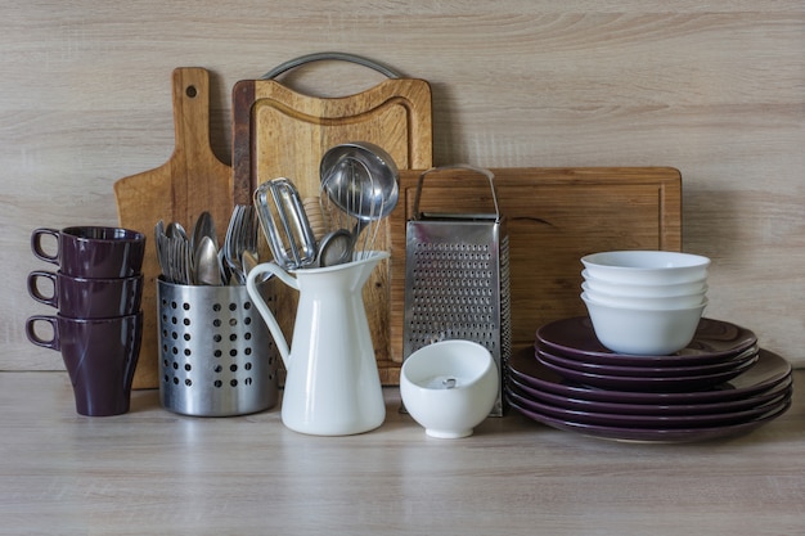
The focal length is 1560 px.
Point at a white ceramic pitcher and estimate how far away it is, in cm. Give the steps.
Position in the image: (327, 348)
Endpoints: (315, 269), (340, 435)
Apparent span = sqrt((340 - 315)^2 + (435 - 269)^2) = 168 px
Actual span: about 16.4 cm
Depth = focal length * actual span / apparent span = 1560 * 16.4 / 168 = 152.3 cm
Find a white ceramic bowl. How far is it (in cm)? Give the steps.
Position in the image: (643, 328)
Endpoints: (593, 325), (695, 330)
Apparent span = sqrt((695 - 593)^2 + (330 - 325)^2) = 102 px
Actual span: about 9.7 cm
Depth = focal length * actual span / apparent span = 1560 * 9.7 / 102 = 148.4 cm
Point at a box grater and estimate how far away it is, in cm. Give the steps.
Position in the image: (457, 278)
Endpoints: (444, 167), (490, 414)
Apparent span = sqrt((490 - 444)^2 + (414 - 167)^2) = 251 px
Actual span: about 25.6 cm
Depth = focal length * actual span / apparent span = 1560 * 25.6 / 251 = 159.1 cm
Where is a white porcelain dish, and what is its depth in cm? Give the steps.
Position in the image: (647, 266)
Endpoints: (581, 262), (706, 269)
Apparent span = sqrt((706 - 581)^2 + (269 - 262)^2) = 125 px
Actual span: about 12.0 cm
Depth = focal length * actual span / apparent span = 1560 * 12.0 / 125 = 149.8 cm
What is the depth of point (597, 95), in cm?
174.8
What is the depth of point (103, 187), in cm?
176.4
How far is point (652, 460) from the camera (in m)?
1.448
